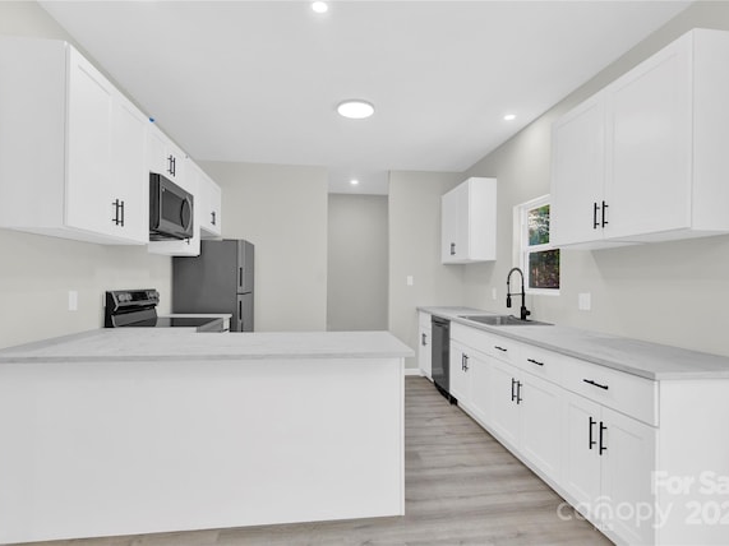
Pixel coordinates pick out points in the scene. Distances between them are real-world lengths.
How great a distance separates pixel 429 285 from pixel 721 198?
366cm

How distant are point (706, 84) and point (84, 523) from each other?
3.46 meters

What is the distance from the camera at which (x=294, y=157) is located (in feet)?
15.6

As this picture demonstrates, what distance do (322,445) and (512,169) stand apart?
3.22m

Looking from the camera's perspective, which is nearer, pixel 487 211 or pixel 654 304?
pixel 654 304

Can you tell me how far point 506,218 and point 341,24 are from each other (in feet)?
8.45

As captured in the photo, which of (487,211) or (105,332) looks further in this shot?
(487,211)

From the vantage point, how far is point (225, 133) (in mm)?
4009

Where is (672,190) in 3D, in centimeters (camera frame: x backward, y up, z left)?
(-181, 38, -141)

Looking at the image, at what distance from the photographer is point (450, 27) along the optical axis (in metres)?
2.28

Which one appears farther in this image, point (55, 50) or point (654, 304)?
point (654, 304)

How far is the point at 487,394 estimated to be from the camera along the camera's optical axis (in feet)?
10.5

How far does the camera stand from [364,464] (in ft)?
6.62

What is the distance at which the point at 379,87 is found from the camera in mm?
3006

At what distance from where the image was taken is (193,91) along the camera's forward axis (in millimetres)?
3128

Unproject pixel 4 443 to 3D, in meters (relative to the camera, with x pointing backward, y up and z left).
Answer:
(-1.86, -0.77, 1.63)

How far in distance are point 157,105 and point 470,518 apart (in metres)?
3.75

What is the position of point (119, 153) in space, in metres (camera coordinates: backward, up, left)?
(-2.35, 0.69, 1.41)

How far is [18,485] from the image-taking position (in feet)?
6.15

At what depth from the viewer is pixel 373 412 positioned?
203cm

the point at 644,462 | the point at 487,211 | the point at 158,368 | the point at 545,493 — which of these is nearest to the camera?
the point at 644,462

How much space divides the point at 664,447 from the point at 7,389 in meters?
2.83

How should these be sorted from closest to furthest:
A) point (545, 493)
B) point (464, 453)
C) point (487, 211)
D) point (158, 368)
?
point (158, 368) < point (545, 493) < point (464, 453) < point (487, 211)
